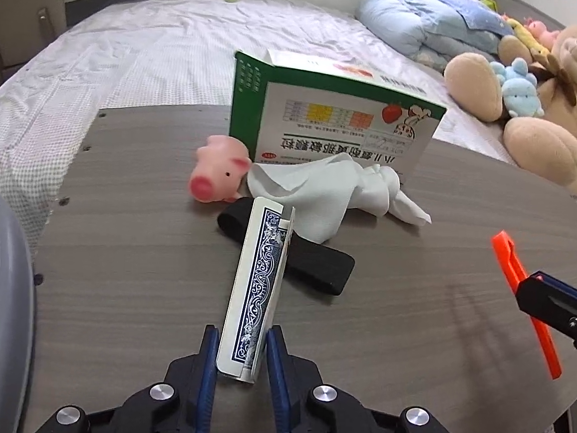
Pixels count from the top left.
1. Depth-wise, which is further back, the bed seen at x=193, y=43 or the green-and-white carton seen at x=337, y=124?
The bed.
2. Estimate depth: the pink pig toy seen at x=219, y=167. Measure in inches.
6.4 inches.
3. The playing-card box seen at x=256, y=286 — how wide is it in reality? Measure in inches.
0.8 inches.
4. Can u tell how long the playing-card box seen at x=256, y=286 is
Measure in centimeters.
8.6 centimeters.
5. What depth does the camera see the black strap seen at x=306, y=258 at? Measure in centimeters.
15.3 centimeters.
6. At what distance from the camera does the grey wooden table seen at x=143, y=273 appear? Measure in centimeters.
15.5 centimeters.
